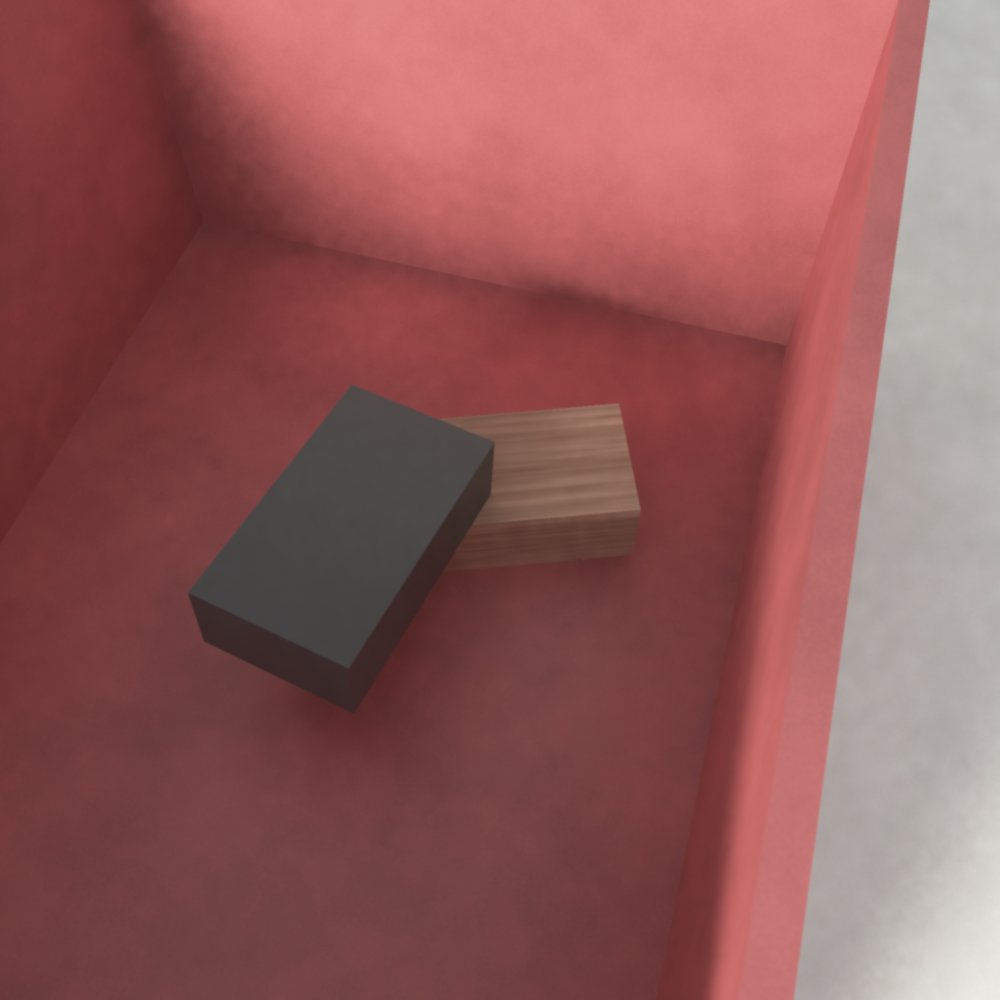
3D dist the block seen at (345, 546) to pixel (619, 108) = 19.5cm
range to pixel (238, 341) = 48.6cm
pixel (209, 622) → pixel (749, 908) length = 20.4cm
pixel (777, 528) to pixel (238, 341) straight line = 27.1cm
lens-to-pixel (224, 370) distance = 47.7cm
the block seen at (345, 546) distance to camera = 34.8cm
